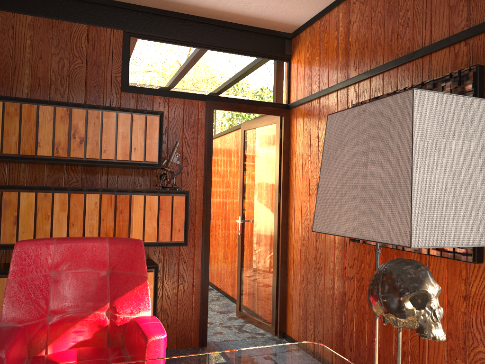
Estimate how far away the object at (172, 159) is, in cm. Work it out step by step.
Endpoints: (176, 141), (174, 190)
True size: about 34.9 cm
Apparent size = sqrt((176 - 174)^2 + (190 - 141)^2) = 49 px
Focal length: about 420 px
Depth = focal length * true size / apparent size = 420 * 34.9 / 49 = 299.1 cm
